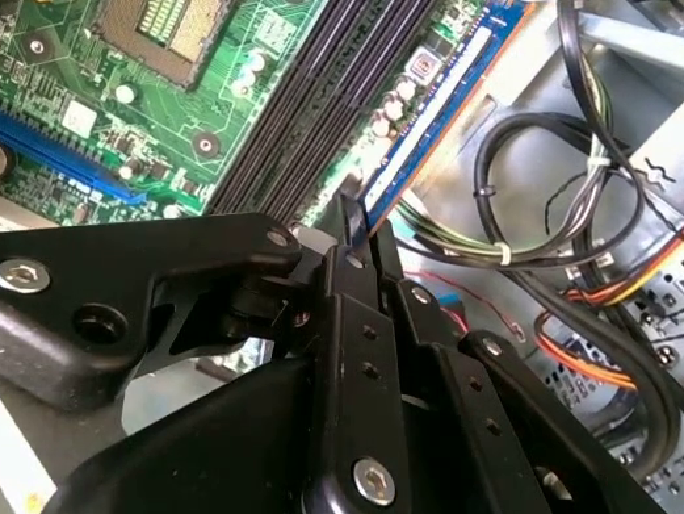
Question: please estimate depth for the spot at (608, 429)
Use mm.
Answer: 230 mm.

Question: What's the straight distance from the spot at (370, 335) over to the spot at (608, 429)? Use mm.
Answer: 187 mm.

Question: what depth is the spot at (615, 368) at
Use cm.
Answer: 23 cm.

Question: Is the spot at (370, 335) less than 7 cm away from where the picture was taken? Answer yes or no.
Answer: No.

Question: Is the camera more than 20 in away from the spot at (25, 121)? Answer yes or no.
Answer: No.

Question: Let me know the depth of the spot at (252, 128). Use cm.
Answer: 22 cm.

